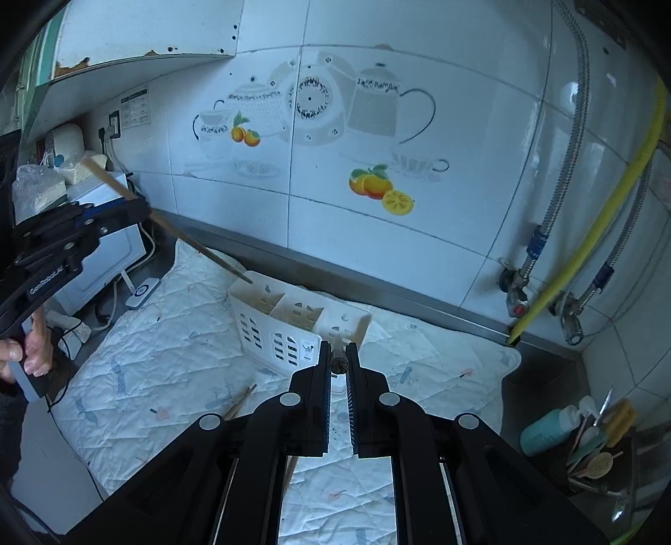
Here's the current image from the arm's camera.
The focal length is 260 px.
Question: What's the z-distance of the spot at pixel (297, 179) from the camera in millimetres? Roughly is fine. Reply in plain English.
Answer: Approximately 389 mm.

Question: depth from camera for the spot at pixel (340, 205)
I need it in millimetres. Roughly is fine. Reply in plain English.
Answer: Close to 390 mm.

Question: Looking at this photo, would you say the spot at pixel (339, 93) is nearer to the camera than the spot at pixel (461, 376)?
Answer: Yep

Question: How far do you reckon the white holder at (294, 327) is from the spot at pixel (173, 168) in millimetres? Roughly is fine. Reply in plain English.
Answer: Looks like 479 mm.

Question: Which is nearer to the camera, would you say: the spot at pixel (365, 229) or the white holder at (294, 327)? Reply in plain English.
Answer: The white holder at (294, 327) is closer.

Question: Can you tell me which is farther away, the spot at pixel (173, 168) or the spot at pixel (292, 488)? Reply in plain English.
Answer: The spot at pixel (173, 168) is the more distant one.

Question: Report the point-to-point distance between the spot at pixel (365, 229) and the spot at pixel (297, 179). I need it in millimetres. Roughly is fine. Reply in plain English.
Answer: Roughly 136 mm in a straight line.

